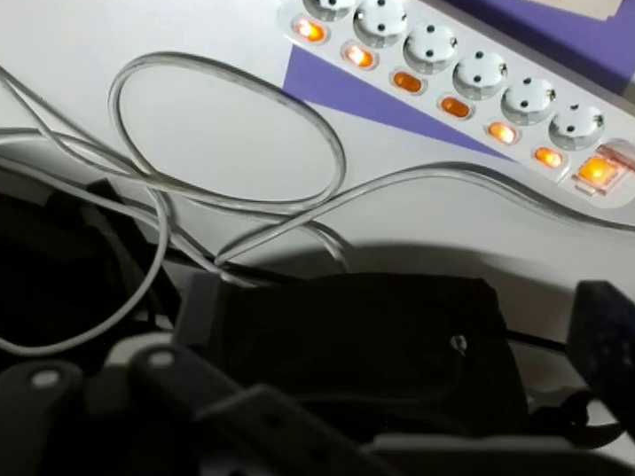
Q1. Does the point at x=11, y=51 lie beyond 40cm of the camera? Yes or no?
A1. Yes

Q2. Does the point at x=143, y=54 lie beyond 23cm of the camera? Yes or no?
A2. Yes

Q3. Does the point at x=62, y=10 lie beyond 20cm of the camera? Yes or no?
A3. Yes

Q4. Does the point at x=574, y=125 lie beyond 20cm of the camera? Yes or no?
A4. Yes

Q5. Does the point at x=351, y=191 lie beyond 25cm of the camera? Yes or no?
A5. Yes

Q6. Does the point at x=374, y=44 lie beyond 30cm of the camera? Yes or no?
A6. Yes

